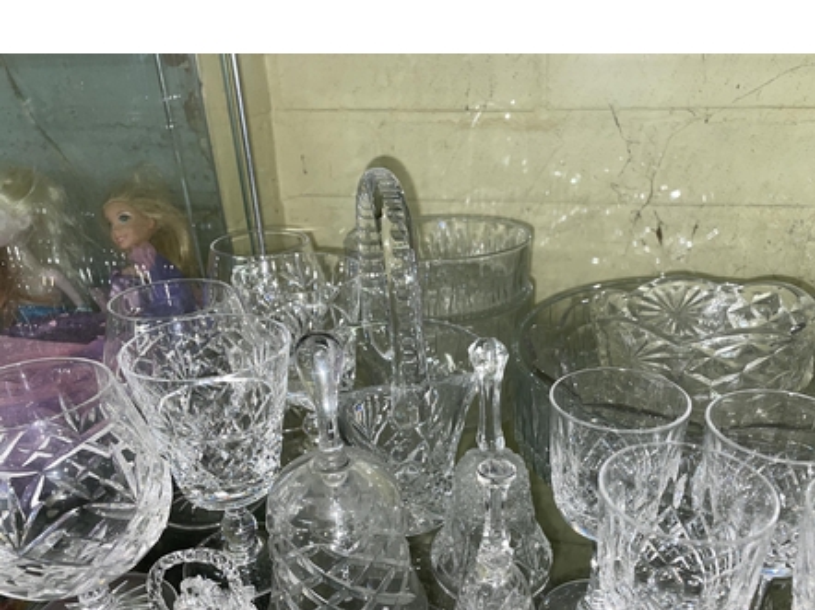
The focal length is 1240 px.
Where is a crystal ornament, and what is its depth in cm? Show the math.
Position in the image: (401, 341)
Opposite edges: (375, 168), (430, 529)
Size in the image = sqrt((430 - 375)^2 + (529 - 168)^2) = 365 px
Actual size ≈ 18.5 cm
Depth = focal length * actual size / size in the image = 1240 * 18.5 / 365 = 62.8 cm
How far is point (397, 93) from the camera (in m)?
0.745
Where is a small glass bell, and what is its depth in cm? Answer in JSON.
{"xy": [336, 544], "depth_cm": 56.5}
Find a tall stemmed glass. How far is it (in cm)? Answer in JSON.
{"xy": [790, 467], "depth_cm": 53.9}
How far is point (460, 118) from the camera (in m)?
0.748
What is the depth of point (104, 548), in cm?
55.4
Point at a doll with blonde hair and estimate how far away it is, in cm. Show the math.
Position in the image: (148, 236)
Opposite edges: (126, 185), (166, 279)
Size in the image = sqrt((166 - 126)^2 + (279 - 185)^2) = 102 px
Actual size ≈ 6.0 cm
Depth = focal length * actual size / size in the image = 1240 * 6.0 / 102 = 72.9 cm
